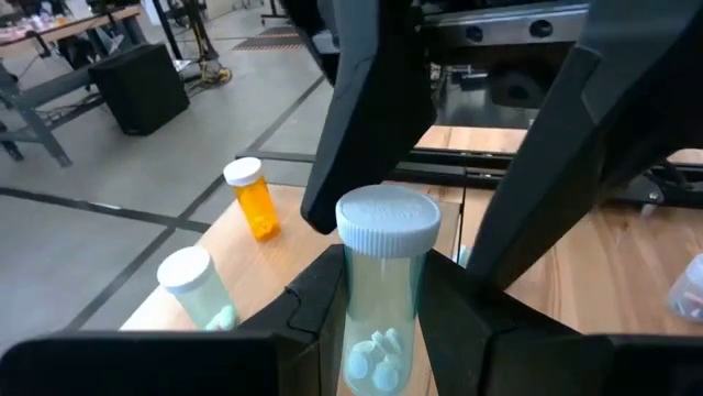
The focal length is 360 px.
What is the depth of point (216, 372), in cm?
3.5
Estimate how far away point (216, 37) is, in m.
5.136
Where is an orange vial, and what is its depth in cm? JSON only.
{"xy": [243, 174], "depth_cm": 24.6}
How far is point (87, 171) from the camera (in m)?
2.604
